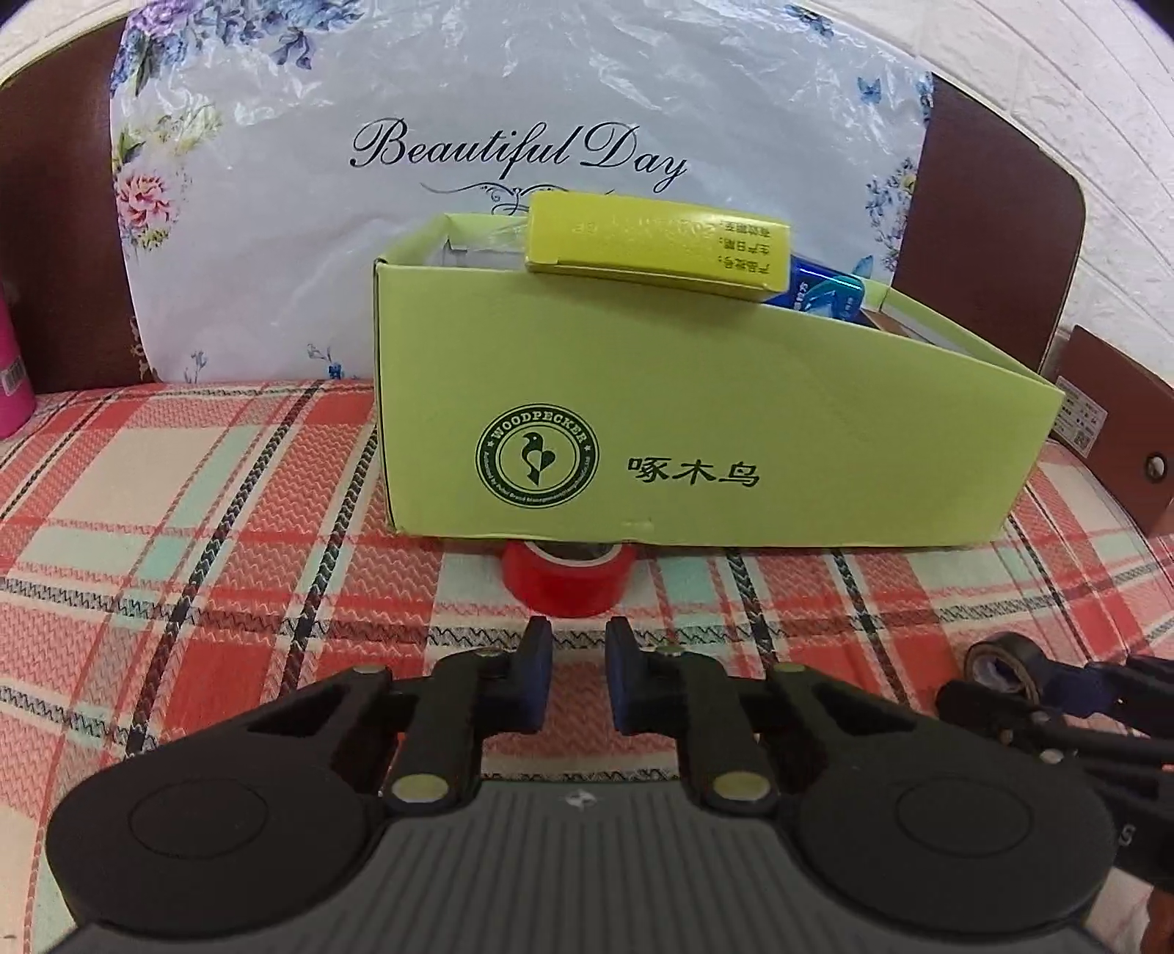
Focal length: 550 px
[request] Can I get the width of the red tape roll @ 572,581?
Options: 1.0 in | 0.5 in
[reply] 1.0 in
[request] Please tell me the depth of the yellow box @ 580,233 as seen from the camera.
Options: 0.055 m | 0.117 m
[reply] 0.117 m
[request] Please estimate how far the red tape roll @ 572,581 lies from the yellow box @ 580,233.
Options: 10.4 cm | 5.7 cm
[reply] 10.4 cm
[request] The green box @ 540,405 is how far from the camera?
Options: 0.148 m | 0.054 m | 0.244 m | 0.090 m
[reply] 0.148 m
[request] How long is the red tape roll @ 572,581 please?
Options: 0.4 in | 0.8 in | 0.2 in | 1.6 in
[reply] 1.6 in
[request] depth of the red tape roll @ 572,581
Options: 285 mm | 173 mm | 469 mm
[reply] 173 mm
